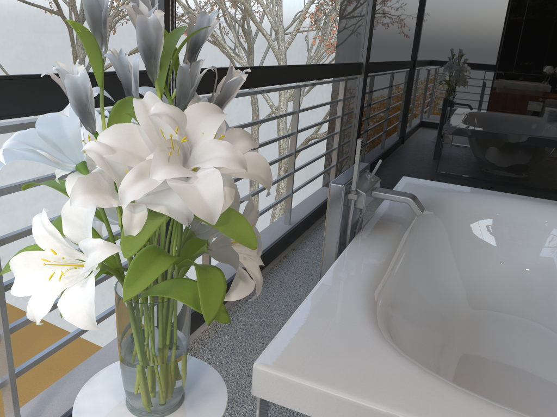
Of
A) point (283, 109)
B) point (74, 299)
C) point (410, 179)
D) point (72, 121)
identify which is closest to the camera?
point (74, 299)

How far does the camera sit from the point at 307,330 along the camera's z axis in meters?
1.22

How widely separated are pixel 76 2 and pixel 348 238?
176 centimetres

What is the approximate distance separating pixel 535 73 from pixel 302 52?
166 cm

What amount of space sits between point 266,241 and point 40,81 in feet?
11.8

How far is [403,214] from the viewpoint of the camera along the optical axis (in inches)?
84.4

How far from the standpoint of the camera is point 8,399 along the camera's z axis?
365 cm

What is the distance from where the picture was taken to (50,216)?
7.59ft

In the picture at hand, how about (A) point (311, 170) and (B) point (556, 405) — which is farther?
(A) point (311, 170)

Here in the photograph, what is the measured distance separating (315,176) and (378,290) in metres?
4.14

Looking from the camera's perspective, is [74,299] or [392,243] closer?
[74,299]

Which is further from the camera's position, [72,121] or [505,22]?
[505,22]

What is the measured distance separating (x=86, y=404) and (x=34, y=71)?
1858 mm

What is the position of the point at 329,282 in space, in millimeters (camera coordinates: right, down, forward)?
(158, 241, 1478)

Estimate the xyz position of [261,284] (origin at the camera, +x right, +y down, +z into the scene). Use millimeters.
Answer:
(-30, 144, 853)

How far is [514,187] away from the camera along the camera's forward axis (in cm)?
365

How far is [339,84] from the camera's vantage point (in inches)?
241

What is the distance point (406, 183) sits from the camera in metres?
2.64

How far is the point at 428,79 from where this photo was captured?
3.69 m

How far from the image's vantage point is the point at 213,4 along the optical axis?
515 inches

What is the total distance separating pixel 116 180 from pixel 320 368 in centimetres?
65

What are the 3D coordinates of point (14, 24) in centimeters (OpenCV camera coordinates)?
(-126, -86, 231)

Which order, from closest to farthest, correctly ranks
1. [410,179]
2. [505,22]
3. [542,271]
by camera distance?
[542,271]
[410,179]
[505,22]
